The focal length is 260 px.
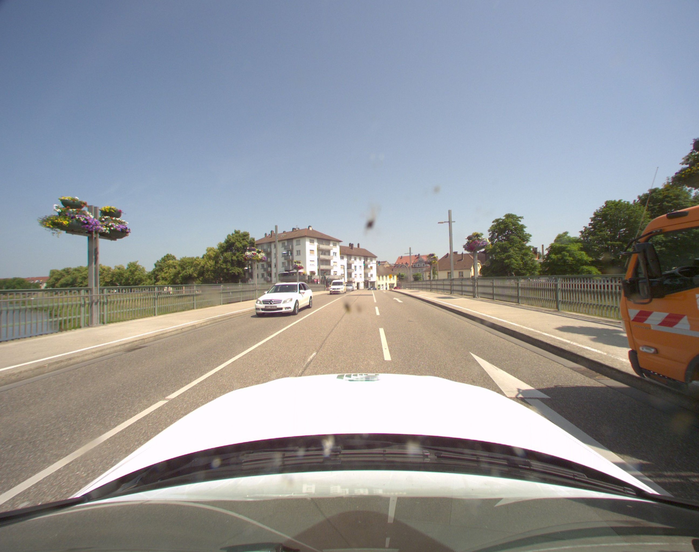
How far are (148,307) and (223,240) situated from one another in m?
69.1

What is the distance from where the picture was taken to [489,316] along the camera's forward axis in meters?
8.84

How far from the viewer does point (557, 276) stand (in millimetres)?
44440

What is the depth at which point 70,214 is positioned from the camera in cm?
796

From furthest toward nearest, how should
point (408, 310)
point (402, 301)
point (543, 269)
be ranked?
point (543, 269), point (402, 301), point (408, 310)

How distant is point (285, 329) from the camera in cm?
796

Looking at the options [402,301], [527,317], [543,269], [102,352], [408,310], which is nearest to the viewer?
[102,352]

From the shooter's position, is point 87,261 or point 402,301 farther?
point 402,301

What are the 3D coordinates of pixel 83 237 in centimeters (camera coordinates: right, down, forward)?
(-881, -120, 851)

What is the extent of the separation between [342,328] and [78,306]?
8367mm

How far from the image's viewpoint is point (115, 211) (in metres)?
9.30

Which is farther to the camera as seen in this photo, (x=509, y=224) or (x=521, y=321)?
(x=509, y=224)

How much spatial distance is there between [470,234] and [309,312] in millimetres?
11991

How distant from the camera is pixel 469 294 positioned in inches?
712

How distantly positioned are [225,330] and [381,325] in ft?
16.4

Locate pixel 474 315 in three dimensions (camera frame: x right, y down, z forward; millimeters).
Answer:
(4184, 1423, 9129)

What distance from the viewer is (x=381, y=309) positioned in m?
12.7

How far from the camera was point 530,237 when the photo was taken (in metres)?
41.9

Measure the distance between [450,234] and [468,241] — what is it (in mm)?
4484

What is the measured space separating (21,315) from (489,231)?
2076 inches

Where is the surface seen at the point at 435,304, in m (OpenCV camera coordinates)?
(4.47, 1.66, 14.47)

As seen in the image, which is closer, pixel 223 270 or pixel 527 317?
pixel 527 317

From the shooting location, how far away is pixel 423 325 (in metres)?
8.11
